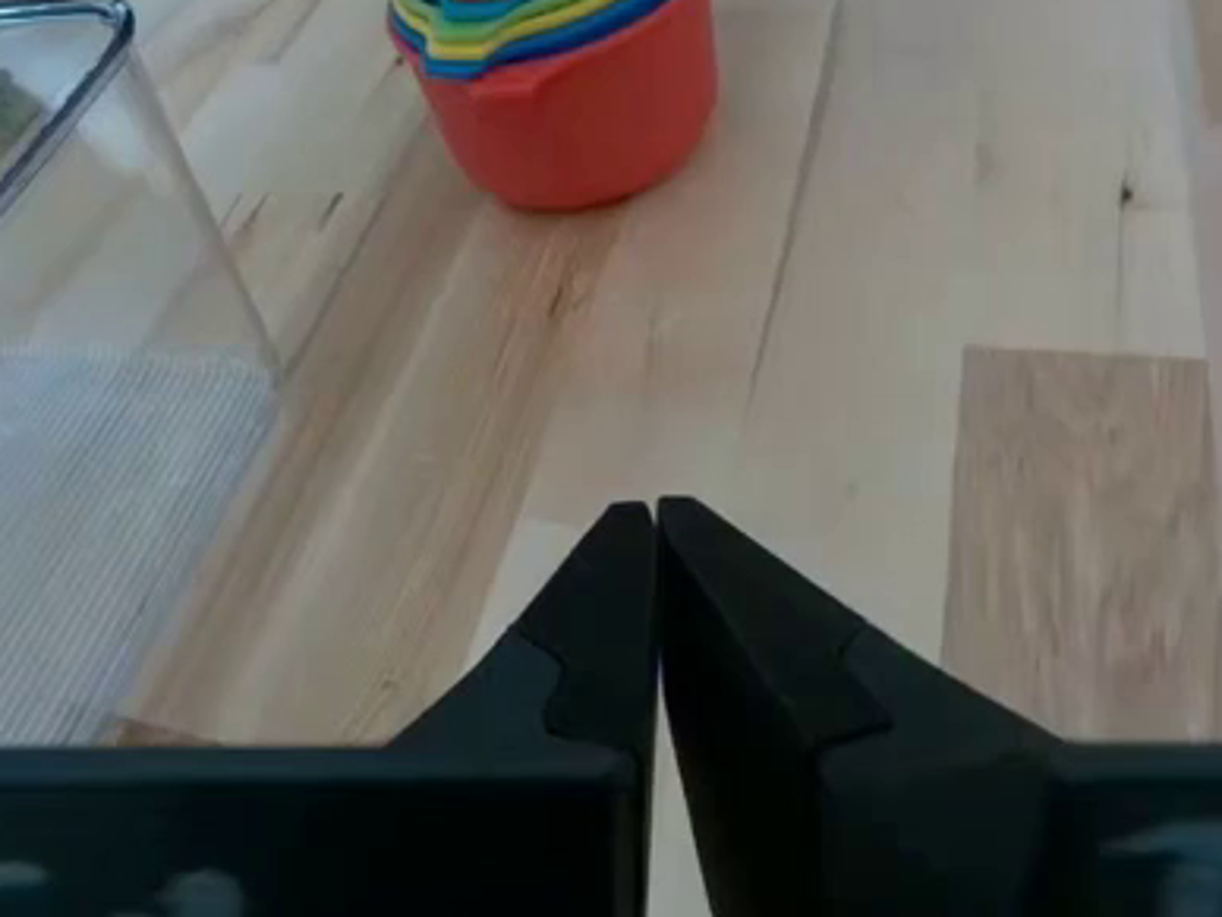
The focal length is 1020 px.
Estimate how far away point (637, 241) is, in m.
0.26
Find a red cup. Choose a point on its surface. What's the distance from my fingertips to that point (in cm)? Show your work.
Where the fingertips would meet: pixel (649, 546), depth: about 11.0 cm
Red cup: pixel (577, 124), depth: about 24.5 cm
Ahead = object depth - fingertip depth = 24.5 - 11.0 = 13.5 cm
Right of the fingertips: about -0.5 cm
Down from the fingertips: about -7.7 cm
Straight-line distance = sqrt(ahead^2 + right^2 + down^2) = sqrt(13.5^2 + (-0.5)^2 + (-7.7)^2) = 15.5 cm
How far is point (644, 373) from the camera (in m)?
0.23
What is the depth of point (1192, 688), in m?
0.16
